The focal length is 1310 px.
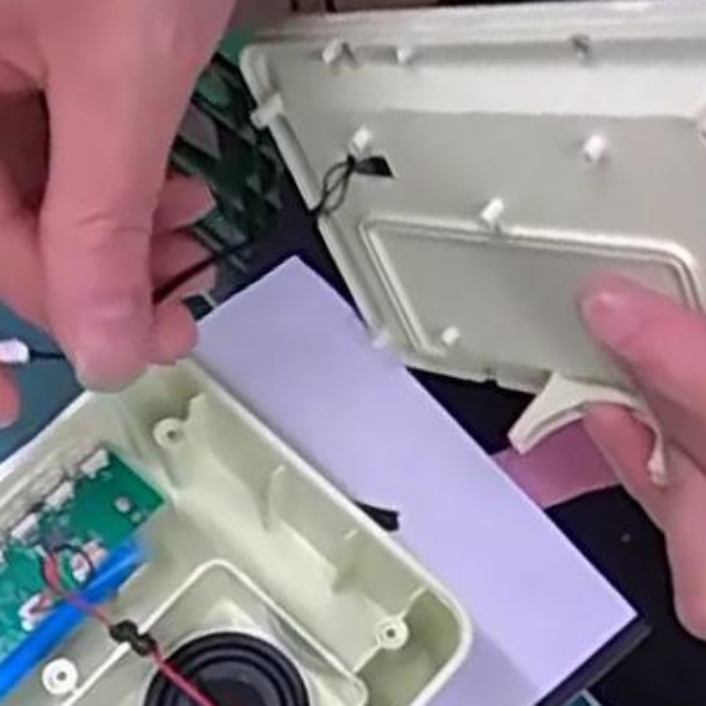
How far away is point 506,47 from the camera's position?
0.253 m

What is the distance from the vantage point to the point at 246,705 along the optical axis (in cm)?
31.3

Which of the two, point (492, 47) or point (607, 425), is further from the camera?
point (607, 425)

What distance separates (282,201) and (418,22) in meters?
0.110

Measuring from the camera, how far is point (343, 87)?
28.8 cm

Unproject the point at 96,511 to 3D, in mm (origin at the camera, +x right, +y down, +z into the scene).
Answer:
(-61, 38, 308)

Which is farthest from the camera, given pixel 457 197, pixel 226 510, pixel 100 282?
pixel 226 510

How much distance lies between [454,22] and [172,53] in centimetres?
5.9

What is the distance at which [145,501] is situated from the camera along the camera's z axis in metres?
0.310

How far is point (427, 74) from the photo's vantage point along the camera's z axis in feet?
0.886

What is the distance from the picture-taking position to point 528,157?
10.39 inches

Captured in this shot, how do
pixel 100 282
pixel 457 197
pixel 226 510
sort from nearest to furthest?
pixel 100 282 < pixel 457 197 < pixel 226 510

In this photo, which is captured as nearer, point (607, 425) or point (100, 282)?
point (100, 282)

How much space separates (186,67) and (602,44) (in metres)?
0.075

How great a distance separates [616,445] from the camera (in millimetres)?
293

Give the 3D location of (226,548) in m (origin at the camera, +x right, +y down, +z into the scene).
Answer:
(-0.033, 0.051, 0.337)

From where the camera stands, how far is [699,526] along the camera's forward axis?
256mm

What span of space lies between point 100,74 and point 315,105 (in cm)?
7.1

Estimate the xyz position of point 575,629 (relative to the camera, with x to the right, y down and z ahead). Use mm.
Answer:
(57, 70, 330)

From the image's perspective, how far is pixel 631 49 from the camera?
237 millimetres

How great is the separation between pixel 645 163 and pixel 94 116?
3.98 inches

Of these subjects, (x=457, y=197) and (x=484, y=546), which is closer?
(x=457, y=197)

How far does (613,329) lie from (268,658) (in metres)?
0.131
